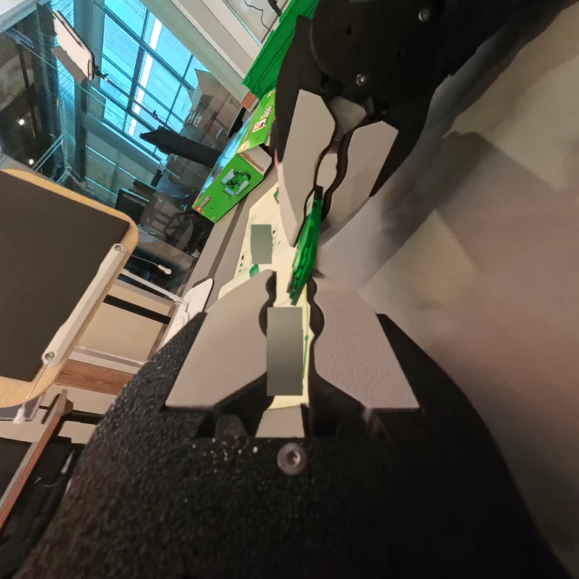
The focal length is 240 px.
The distance between the lens and point <546, 506> is 0.3ft.
In the comparison between point <290, 277> and point <192, 106>, the closer to the camera is point <290, 277>.
The scene depth at point <1, 44> is 9.1ft.
The estimated depth of point <74, 454> from the camera is 5.8ft.
